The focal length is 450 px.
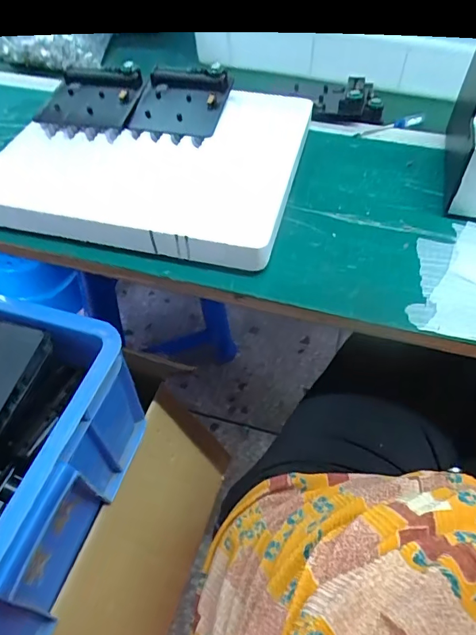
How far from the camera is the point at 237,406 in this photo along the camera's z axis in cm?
114.6

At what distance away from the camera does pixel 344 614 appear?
0.623 feet

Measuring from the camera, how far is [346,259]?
44.3cm

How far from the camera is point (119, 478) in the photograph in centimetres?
53.8

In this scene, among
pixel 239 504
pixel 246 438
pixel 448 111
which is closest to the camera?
pixel 239 504

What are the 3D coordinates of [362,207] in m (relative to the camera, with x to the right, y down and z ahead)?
(0.136, -0.120, 0.488)

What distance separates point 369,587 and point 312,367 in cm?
105.2

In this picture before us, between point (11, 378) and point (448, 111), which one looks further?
point (448, 111)

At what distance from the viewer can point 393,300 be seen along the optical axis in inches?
16.13

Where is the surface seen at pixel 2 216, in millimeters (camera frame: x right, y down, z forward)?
(-234, -100, 443)

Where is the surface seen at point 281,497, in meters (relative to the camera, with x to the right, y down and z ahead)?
(0.040, 0.163, 0.404)

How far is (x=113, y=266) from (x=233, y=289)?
0.403 feet

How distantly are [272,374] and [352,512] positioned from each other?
0.94 metres

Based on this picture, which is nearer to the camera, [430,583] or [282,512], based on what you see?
[430,583]

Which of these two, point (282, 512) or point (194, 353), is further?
point (194, 353)

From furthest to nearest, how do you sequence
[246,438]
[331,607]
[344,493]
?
[246,438] → [344,493] → [331,607]

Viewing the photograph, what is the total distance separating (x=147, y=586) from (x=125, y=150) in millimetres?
559

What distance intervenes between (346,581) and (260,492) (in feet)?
0.71

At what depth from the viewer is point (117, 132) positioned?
530 mm

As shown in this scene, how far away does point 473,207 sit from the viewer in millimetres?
465

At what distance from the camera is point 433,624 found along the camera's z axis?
157 millimetres

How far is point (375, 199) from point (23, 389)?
41.7 cm

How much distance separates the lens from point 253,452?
3.549 feet
